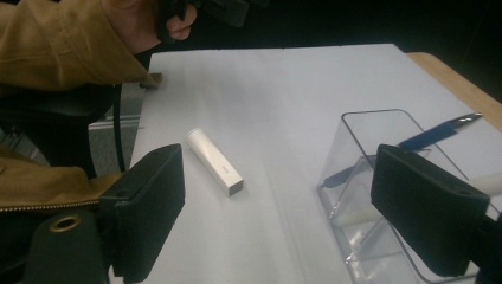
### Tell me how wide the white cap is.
Something like 22 mm.

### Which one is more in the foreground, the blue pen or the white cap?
The blue pen is the nearer one.

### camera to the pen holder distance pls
182 mm from the camera.

